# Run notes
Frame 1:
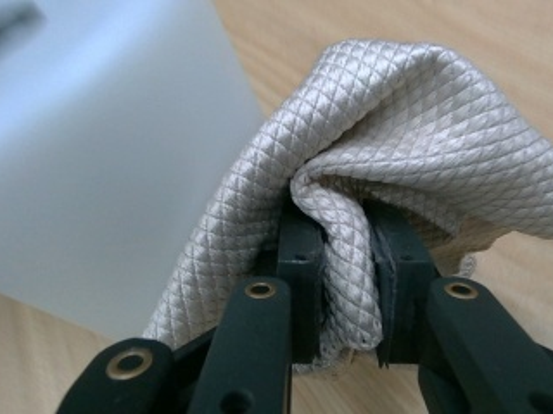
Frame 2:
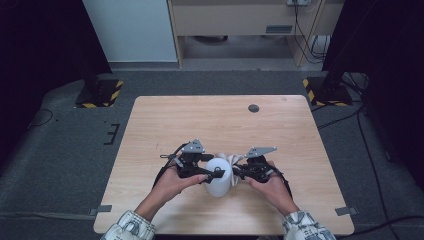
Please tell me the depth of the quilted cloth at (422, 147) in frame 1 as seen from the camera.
76 millimetres.
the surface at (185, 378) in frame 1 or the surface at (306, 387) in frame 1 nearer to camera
The surface at (185, 378) in frame 1 is closest.
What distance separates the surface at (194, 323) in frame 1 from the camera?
It's 94 millimetres away.
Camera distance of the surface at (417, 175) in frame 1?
Close to 78 millimetres.
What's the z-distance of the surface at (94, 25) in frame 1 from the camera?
It's roughly 73 millimetres from the lens.
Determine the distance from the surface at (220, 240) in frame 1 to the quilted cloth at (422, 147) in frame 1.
About 48 millimetres.
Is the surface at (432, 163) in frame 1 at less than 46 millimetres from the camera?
no
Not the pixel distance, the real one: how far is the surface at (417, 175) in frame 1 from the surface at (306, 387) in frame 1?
That's roughly 93 millimetres.
